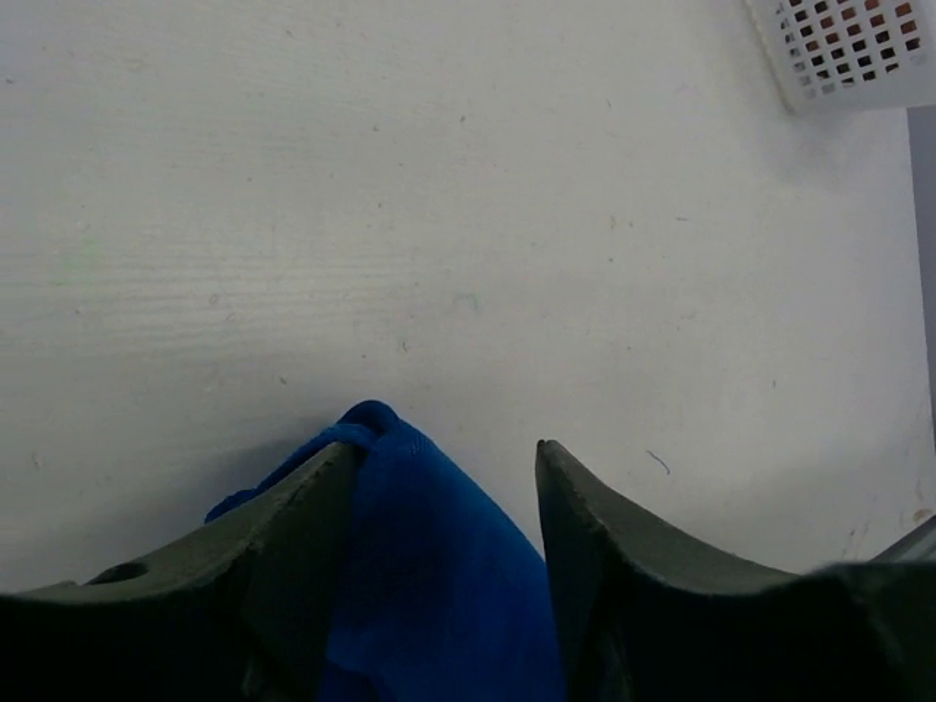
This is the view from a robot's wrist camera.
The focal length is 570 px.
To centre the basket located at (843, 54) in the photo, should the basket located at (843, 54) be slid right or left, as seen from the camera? left
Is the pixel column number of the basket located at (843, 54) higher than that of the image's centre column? yes
